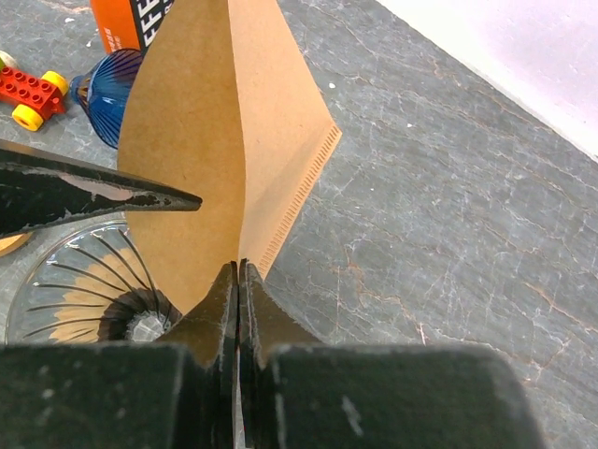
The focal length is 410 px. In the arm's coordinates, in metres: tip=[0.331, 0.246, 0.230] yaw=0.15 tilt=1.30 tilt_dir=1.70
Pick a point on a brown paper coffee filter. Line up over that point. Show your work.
Brown paper coffee filter: at (230, 131)
Spot straight below the gripper: (226, 345)
Error right in the image ≈ -0.005 m
Error up in the image ≈ 0.033 m
Image right, in the arm's axes = (cos(yaw), sin(yaw)) = (cos(0.15), sin(0.15)) = (0.989, 0.149)
Image up, in the arm's axes = (-sin(yaw), cos(yaw)) = (-0.149, 0.989)
Move = error right × image right + error up × image up = -0.005 × (0.989, 0.149) + 0.033 × (-0.149, 0.989) = (-0.010, 0.032) m
Target = tip + move = (0.331, 0.246) + (-0.010, 0.032) = (0.321, 0.278) m
Length of the move = √((-0.010)² + 0.032²) = 0.034 m
Lined up already (within 0.02 m)? 0.034 ≥ 0.02, so no
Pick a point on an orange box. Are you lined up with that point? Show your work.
Orange box: at (122, 21)
Spot straight below the gripper: (226, 345)
Error right in the image ≈ -0.099 m
Error up in the image ≈ 0.264 m
Image right, in the arm's axes = (cos(yaw), sin(yaw)) = (cos(0.15), sin(0.15)) = (0.989, 0.149)
Image up, in the arm's axes = (-sin(yaw), cos(yaw)) = (-0.149, 0.989)
Move = error right × image right + error up × image up = -0.099 × (0.989, 0.149) + 0.264 × (-0.149, 0.989) = (-0.137, 0.246) m
Target = tip + move = (0.331, 0.246) + (-0.137, 0.246) = (0.194, 0.492) m
Length of the move = √((-0.137)² + 0.246²) = 0.282 m
Lined up (within 0.02 m)? 0.282 ≥ 0.02, so no
